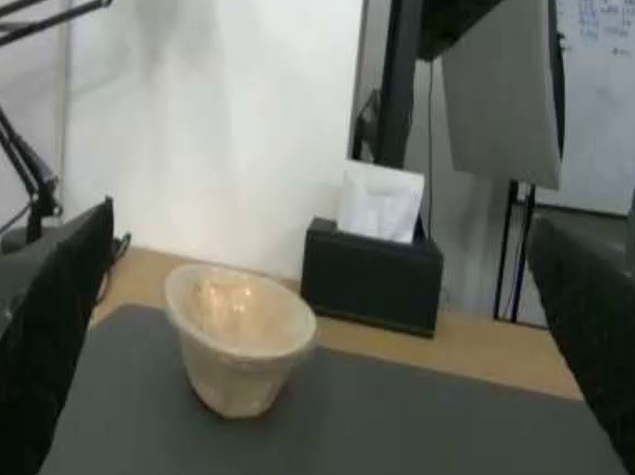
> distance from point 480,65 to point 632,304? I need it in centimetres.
197.6 cm.
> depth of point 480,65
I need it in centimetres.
194.7 cm.
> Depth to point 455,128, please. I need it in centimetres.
214.7 cm.
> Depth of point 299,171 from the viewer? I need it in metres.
0.923 m.
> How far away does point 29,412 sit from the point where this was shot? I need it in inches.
3.7 in.
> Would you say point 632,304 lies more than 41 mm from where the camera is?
Yep.
